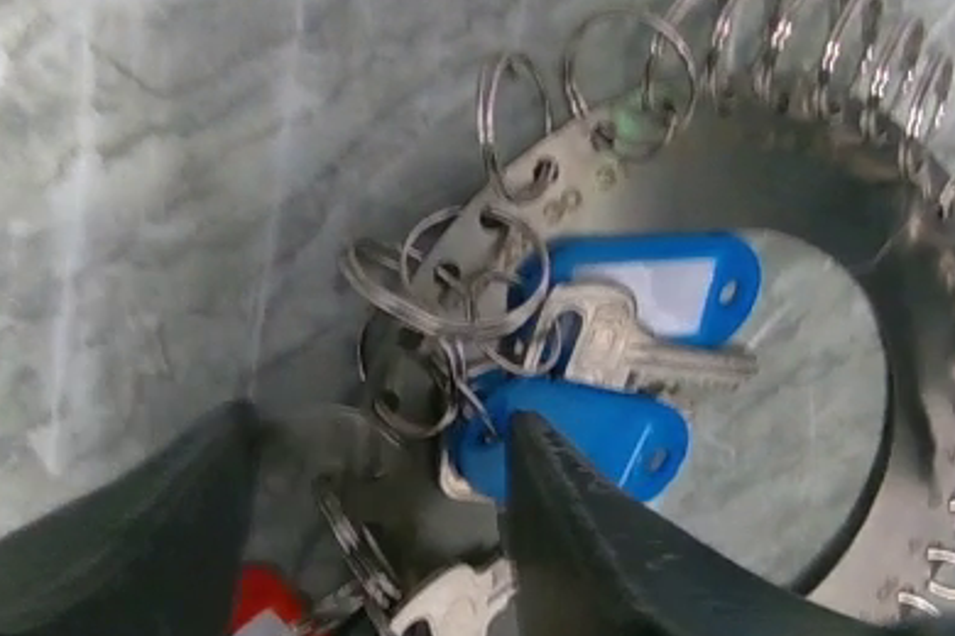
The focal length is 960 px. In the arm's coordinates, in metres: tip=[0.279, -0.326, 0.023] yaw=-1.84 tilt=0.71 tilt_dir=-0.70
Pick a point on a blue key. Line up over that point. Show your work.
Blue key: at (694, 282)
Going straight down, the gripper lands at: (366, 412)
Error right in the picture: about 0.057 m
Error up in the picture: about 0.018 m
Picture right, in the arm's axes = (cos(yaw), sin(yaw)) = (cos(-1.84), sin(-1.84)) = (-0.266, -0.964)
Picture up, in the arm's axes = (-sin(yaw), cos(yaw)) = (0.964, -0.266)
Move = error right * picture right + error up * picture up = 0.057 * (-0.266, -0.964) + 0.018 * (0.964, -0.266) = (0.002, -0.060) m
Goal = tip + move = (0.279, -0.326) + (0.002, -0.060) = (0.281, -0.386) m
Length of the move = sqrt(0.002^2 + (-0.060)^2) = 0.060 m
Already lined up (within 0.02 m)? 0.060 >= 0.02, so no
